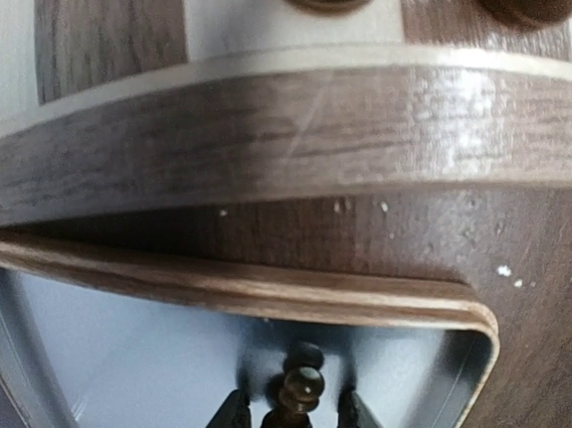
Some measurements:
### Quick one: depth of the tray @ (113, 362)? Measure in meters.
Approx. 0.093m

### Depth to pixel (540, 379), please. Measure in meters.
Approx. 0.083m

### I need to know: is pixel (166, 1) nearer the camera than pixel (385, 355) is? Answer yes or no.
Yes

### What depth would a depth sensor at the camera report for pixel (556, 322)? Measure in meters.
Approx. 0.076m

### Is pixel (377, 337) nearer the camera than pixel (107, 169) is? Answer yes or no.
No

### How far do you reckon the tray @ (113, 362) is from pixel (556, 322)? Measure in meters.
Approx. 0.143m

### So how far away from us is pixel (317, 273) in this picture? Measure in meters.
Approx. 0.077m

### If you measured straight from pixel (385, 355) to pixel (107, 169) with a ruler, what would you get? Measure in meters.
Approx. 0.078m

